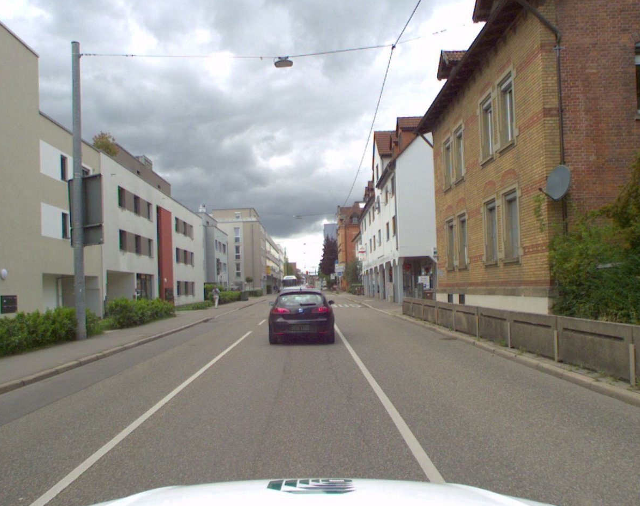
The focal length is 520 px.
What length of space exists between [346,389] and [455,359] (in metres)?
3.78

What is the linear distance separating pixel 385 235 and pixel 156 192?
18.6 metres

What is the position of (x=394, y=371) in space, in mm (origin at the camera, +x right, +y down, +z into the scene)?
(1280, 2043, 8961)

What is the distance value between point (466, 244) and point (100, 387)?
14762 mm

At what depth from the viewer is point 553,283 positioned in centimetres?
1312

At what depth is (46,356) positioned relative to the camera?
11851 mm

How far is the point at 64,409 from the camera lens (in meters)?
6.75

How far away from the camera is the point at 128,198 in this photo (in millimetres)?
34726

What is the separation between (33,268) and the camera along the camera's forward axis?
2235cm

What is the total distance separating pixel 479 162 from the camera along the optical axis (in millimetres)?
18237

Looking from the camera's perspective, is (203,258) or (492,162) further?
(203,258)

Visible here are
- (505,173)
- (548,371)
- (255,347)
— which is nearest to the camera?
(548,371)

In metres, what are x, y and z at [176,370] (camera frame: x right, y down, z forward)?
(-2.77, 2.23, 9.75)

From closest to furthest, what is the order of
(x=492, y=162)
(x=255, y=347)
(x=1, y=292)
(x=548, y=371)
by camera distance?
(x=548, y=371) → (x=255, y=347) → (x=492, y=162) → (x=1, y=292)

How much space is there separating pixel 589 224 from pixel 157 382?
8.99 m

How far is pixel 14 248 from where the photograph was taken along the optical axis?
2095cm

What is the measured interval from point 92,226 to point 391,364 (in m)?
10.6

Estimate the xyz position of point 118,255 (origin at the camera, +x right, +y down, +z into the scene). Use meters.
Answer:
(-12.76, 0.20, 32.33)

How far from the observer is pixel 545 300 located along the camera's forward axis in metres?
13.1

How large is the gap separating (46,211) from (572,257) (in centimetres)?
2194

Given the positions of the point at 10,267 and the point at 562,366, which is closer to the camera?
the point at 562,366

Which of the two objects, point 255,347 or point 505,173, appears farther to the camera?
point 505,173

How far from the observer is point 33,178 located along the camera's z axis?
2272 cm
